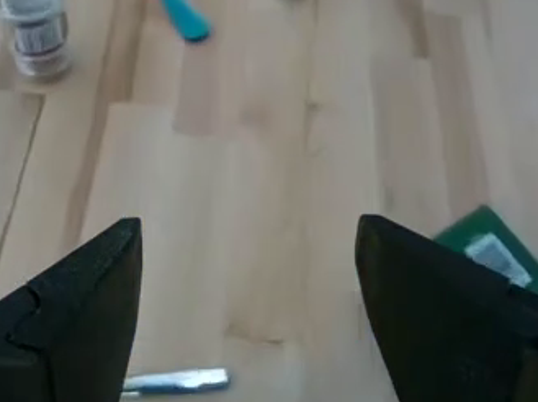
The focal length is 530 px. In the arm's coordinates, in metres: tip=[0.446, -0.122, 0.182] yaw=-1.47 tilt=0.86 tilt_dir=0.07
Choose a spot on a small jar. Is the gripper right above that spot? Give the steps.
Small jar: at (28, 0)
Going straight down, the gripper lands at: (211, 362)
Error right in the image ~ -0.113 m
Error up in the image ~ 0.198 m
Image right, in the arm's axes = (cos(yaw), sin(yaw)) = (cos(-1.47), sin(-1.47)) = (0.101, -0.995)
Image up, in the arm's axes = (-sin(yaw), cos(yaw)) = (0.995, 0.101)
Move = error right * image right + error up * image up = -0.113 * (0.101, -0.995) + 0.198 * (0.995, 0.101) = (0.186, 0.132) m
Target = tip + move = (0.446, -0.122) + (0.186, 0.132) = (0.632, 0.010) m
Distance to move = sqrt(0.186**2 + 0.132**2) = 0.228 m
Lined up (within 0.02 m)? 0.228 >= 0.02, so no
